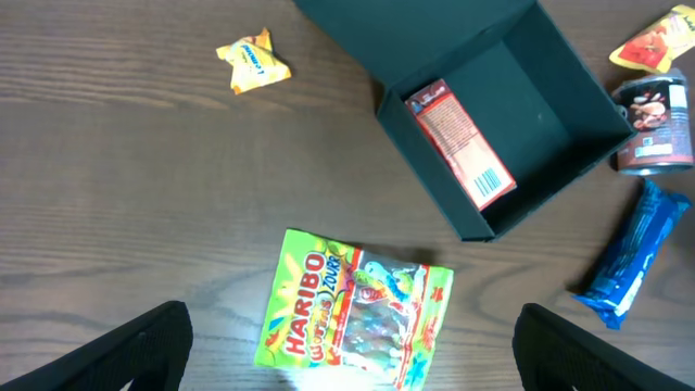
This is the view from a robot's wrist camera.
Is the Haribo bag seen at 325,315 within a radius of 40 centimeters around the gripper fingertips?
=> yes
